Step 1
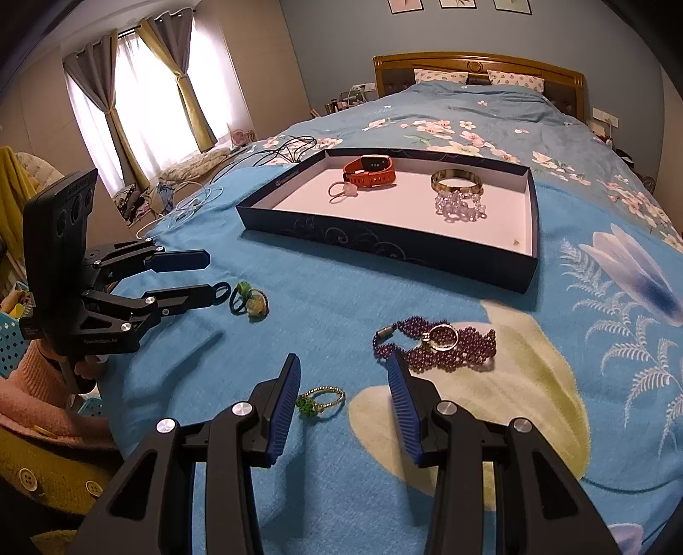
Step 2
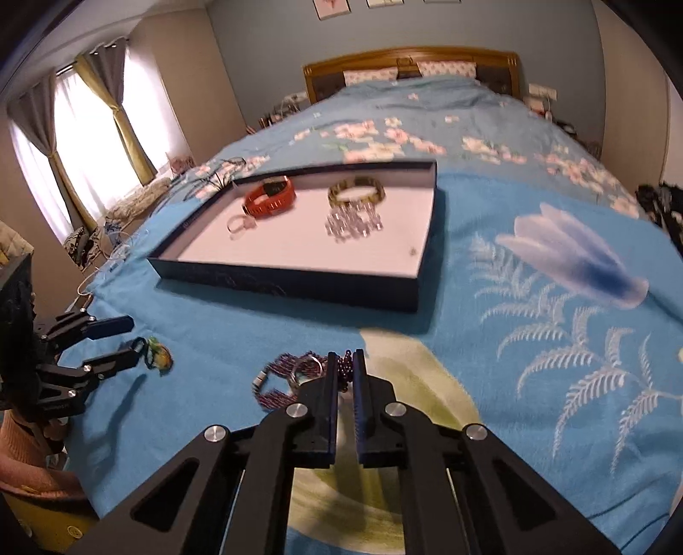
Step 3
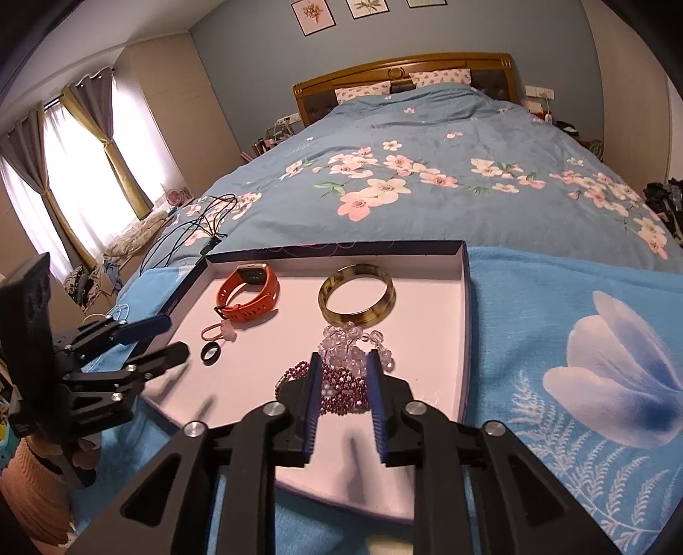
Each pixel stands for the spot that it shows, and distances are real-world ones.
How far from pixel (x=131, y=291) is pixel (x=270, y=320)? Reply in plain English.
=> Around 15.6 inches.
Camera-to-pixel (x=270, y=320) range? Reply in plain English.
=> 8.8 inches from the camera.
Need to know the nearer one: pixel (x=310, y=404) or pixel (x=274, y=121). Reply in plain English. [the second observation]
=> Pixel (x=310, y=404) is the nearer one.
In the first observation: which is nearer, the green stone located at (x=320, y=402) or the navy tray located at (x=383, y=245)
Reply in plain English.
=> The green stone, by the look of it.
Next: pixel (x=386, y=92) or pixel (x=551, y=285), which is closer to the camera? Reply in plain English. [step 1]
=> That's pixel (x=551, y=285).
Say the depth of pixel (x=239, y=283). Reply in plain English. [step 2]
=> Its depth is about 8.0 inches.
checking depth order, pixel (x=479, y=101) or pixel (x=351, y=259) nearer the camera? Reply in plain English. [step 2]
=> Pixel (x=351, y=259), by the look of it.
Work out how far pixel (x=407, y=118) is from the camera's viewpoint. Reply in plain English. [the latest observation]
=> Somewhere near 41.6 inches.
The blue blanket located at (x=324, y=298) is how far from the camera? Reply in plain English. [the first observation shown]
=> About 7.4 inches.
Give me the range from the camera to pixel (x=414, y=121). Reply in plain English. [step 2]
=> Close to 29.7 inches.
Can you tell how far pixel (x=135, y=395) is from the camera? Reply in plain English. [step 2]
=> The camera is 6.2 inches from pixel (x=135, y=395).
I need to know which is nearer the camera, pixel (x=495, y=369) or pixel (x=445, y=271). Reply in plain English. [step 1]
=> Pixel (x=495, y=369) is closer to the camera.
